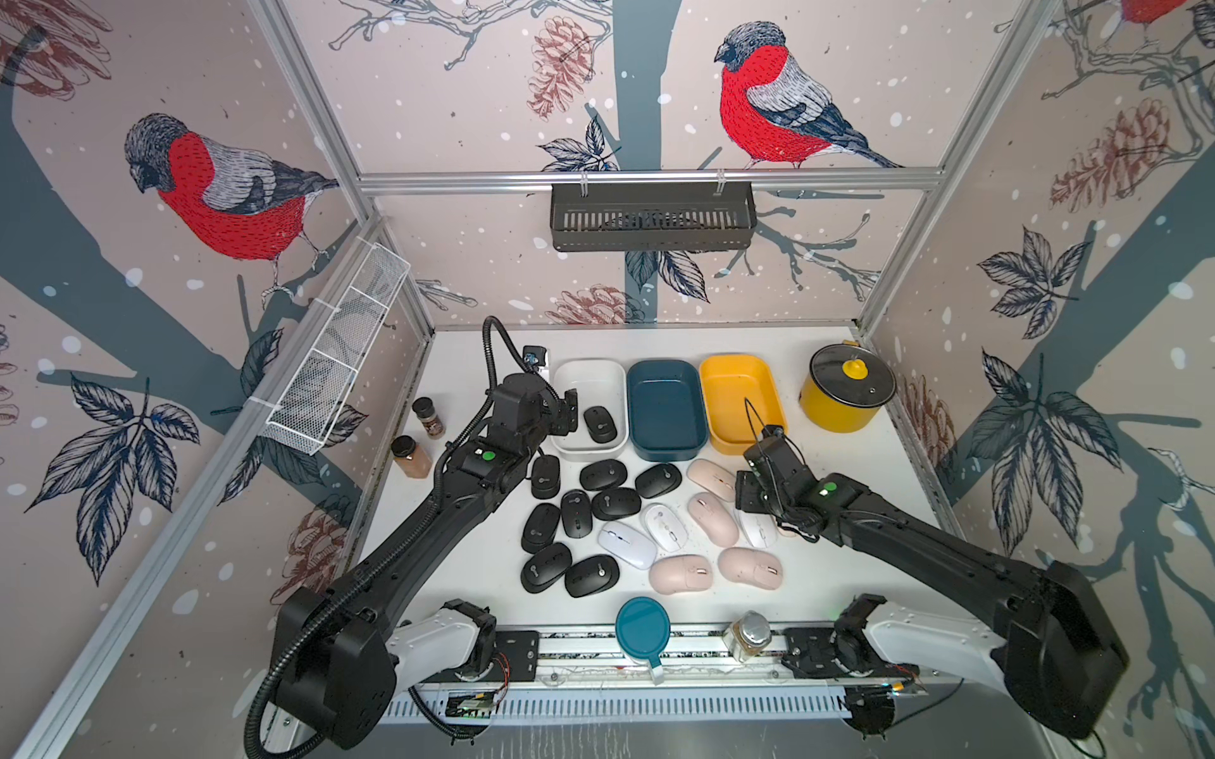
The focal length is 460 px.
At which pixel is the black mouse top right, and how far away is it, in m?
(661, 479), 0.921 m
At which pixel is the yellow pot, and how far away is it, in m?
(838, 395), 0.937 m
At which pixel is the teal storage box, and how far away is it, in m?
(667, 404), 1.068 m
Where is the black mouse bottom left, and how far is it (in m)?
(557, 558), 0.824 m
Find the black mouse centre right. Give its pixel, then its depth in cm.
(607, 504), 88.9 cm
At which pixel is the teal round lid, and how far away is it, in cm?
(643, 625), 70.6 cm
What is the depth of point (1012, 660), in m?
0.424
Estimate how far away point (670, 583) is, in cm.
81.1
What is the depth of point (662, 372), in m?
1.064
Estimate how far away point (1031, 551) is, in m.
0.746
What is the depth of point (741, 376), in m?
1.111
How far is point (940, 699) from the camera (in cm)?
70.4
